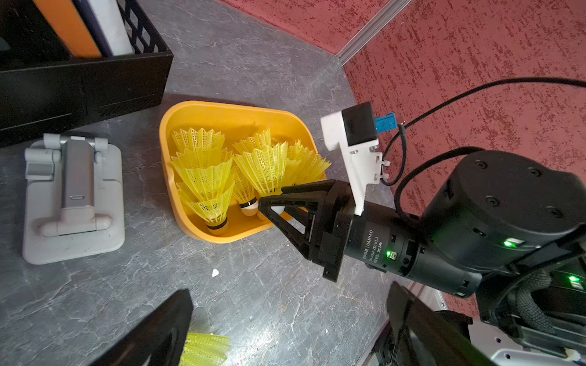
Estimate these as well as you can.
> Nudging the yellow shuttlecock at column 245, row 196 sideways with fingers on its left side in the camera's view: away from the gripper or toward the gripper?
toward the gripper
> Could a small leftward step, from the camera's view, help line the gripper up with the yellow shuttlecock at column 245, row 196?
yes
